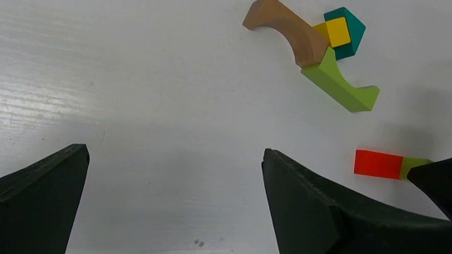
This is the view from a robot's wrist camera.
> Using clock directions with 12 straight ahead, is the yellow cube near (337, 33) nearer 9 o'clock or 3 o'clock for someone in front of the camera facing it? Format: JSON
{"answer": "9 o'clock"}
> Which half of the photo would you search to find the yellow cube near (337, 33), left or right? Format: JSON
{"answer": "right"}
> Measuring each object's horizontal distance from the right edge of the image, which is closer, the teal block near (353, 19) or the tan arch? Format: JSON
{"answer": "the teal block"}
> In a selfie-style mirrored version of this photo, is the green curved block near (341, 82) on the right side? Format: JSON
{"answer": "no"}
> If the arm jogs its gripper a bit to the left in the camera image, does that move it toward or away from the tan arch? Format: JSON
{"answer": "away from"}
